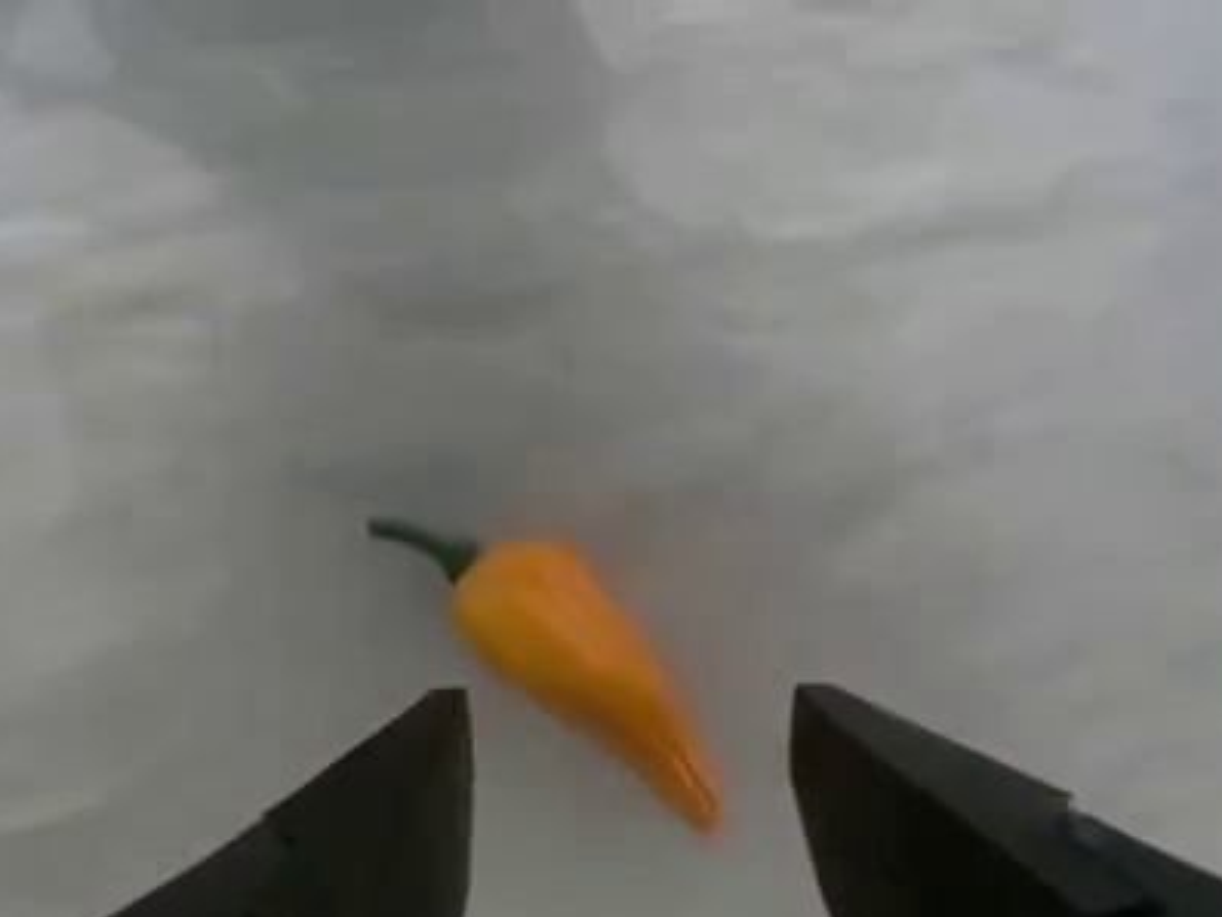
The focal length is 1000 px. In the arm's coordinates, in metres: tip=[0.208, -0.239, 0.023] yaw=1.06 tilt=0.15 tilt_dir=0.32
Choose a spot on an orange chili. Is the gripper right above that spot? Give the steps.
Orange chili: at (586, 660)
Where the gripper would land: (609, 687)
Offset right in the image ≈ -0.003 m
Offset up in the image ≈ 0.004 m
Image right, in the arm's axes = (cos(yaw), sin(yaw)) = (cos(1.06), sin(1.06)) = (0.489, 0.872)
Image up, in the arm's axes = (-sin(yaw), cos(yaw)) = (-0.872, 0.489)
Move = offset right × image right + offset up × image up = -0.003 × (0.489, 0.872) + 0.004 × (-0.872, 0.489) = (-0.005, -0.001) m
New position = tip + move = (0.208, -0.239) + (-0.005, -0.001) = (0.203, -0.240) m
Distance to move = √((-0.005)² + (-0.001)²) = 0.005 m
Lined up (within 0.02 m)? 0.005 < 0.02, so yes
